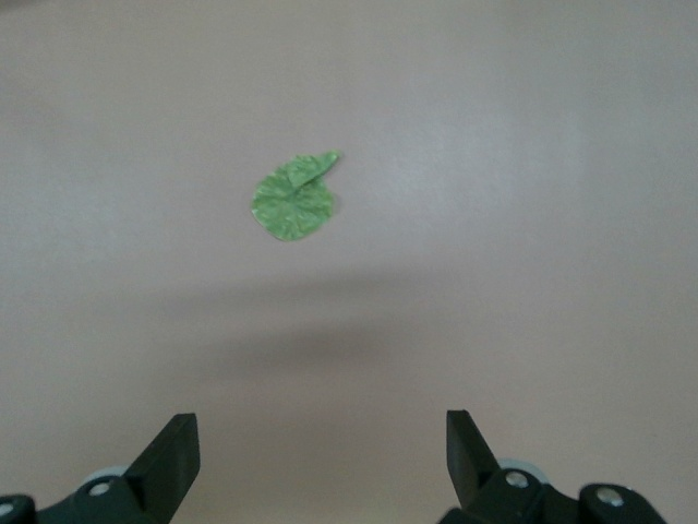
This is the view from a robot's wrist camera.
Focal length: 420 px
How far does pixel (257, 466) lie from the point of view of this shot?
65.3 cm.
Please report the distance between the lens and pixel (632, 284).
58.0 cm.
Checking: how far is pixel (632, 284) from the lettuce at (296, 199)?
48.4 cm.
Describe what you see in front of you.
A single green, leaf-like piece with one part folded over lies on a plain, pale greyish surface. The two black fingers of your gripper reach in from the bottom corners, with round metal fasteners visible on them. Nothing else is on the visible part of the surface.
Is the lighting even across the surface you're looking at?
No, there are soft bright reflections and some darker, blurry shadows on the surface.
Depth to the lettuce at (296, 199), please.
60.4 cm.
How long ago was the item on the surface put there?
Can't tell from the photo.
